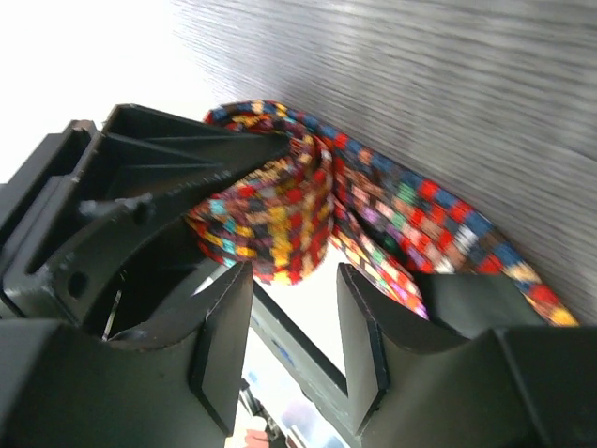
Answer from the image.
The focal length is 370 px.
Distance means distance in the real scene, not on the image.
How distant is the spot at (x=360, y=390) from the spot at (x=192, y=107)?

They're about 25.3 cm apart.

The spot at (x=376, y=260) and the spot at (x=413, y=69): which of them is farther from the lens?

It would be the spot at (x=376, y=260).

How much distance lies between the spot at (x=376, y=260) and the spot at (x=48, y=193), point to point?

Looks like 12.9 cm.

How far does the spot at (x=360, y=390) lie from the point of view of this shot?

The depth is 9.3 cm.

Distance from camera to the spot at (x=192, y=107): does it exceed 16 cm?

yep

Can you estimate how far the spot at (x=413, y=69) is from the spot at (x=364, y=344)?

About 8.4 cm.

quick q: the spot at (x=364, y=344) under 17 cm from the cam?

yep

